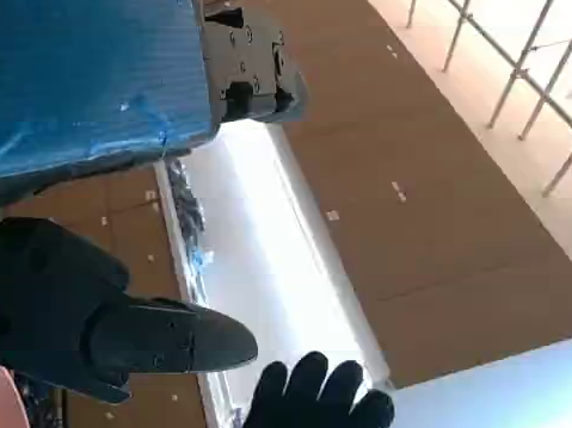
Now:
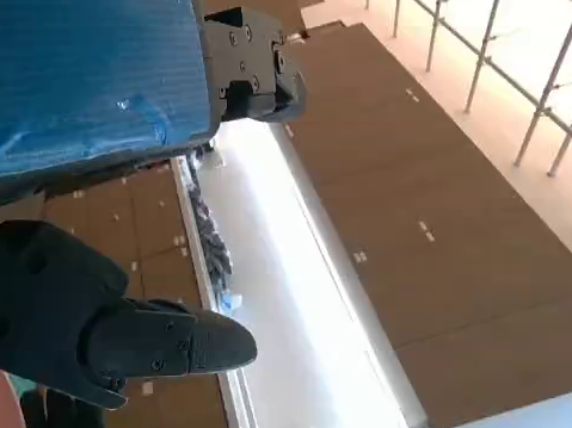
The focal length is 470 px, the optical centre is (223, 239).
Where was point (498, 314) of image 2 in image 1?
[464, 274]
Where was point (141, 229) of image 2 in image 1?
[112, 183]
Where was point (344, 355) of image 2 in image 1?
[314, 313]
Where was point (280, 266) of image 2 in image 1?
[252, 223]
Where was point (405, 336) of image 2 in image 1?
[374, 295]
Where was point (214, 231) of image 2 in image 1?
[186, 187]
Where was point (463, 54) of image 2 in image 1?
[445, 10]
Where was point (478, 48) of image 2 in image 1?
[460, 4]
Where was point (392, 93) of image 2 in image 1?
[372, 49]
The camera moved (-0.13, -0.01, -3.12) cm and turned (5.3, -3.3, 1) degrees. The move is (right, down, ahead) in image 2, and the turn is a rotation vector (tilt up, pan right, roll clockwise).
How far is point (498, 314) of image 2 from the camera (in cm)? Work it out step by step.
Same point in image 1: (464, 274)
Lens distortion: small
With the camera's turn undone = (464, 274) rotated by (-5.3, 3.3, -1) degrees = (503, 315)
Shift in x = 503 − 498 = 5 px, too small to triangulate
Depth ≈ 178.0 cm
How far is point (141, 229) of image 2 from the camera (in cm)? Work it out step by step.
Same point in image 1: (112, 183)
Lens distortion: small
With the camera's turn undone = (112, 183) rotated by (-5.3, 3.3, -1) degrees = (140, 229)
Shift in x = 140 − 141 = -1 px, too small to triangulate
Depth ≈ 255.2 cm
